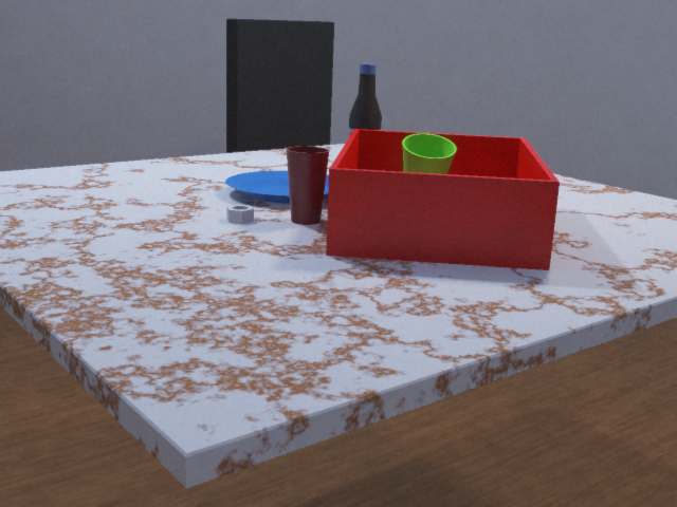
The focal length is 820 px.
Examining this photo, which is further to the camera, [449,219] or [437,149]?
[437,149]

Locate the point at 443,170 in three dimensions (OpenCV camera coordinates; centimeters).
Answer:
(17.1, -13.5, 132.5)

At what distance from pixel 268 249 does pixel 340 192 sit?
132mm

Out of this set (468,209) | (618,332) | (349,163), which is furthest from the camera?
(349,163)

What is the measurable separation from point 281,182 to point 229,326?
2.361 feet

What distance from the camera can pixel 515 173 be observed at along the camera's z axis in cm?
144.6

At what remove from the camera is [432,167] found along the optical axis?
1.311m

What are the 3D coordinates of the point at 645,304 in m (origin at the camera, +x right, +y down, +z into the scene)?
(0.365, 0.061, 0.970)

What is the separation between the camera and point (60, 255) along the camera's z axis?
3.511 ft

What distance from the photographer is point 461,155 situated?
1.447 metres

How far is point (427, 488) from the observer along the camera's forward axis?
2.275 metres

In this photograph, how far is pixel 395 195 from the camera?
1.081m

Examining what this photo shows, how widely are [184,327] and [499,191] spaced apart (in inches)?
18.05

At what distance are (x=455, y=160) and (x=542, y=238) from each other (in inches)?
15.98

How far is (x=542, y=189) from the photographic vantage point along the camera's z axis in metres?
1.059

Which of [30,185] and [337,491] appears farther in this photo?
[337,491]

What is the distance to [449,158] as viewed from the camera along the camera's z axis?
1.313 meters

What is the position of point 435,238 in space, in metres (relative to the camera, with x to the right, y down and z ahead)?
(0.129, -0.021, 1.092)

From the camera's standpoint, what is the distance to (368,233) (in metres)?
1.100

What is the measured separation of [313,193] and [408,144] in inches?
8.20

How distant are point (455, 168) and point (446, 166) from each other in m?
0.135

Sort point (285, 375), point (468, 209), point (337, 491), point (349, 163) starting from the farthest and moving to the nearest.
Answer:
point (337, 491) > point (349, 163) > point (468, 209) > point (285, 375)
